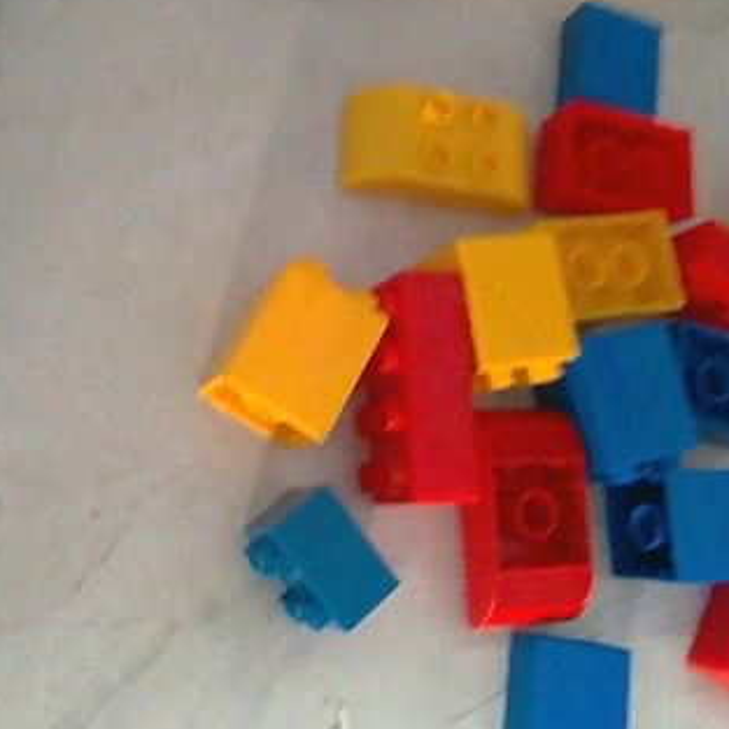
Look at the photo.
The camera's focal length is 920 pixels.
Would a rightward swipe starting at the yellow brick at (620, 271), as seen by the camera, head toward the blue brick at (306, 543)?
no
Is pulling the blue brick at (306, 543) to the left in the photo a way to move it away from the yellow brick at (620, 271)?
yes
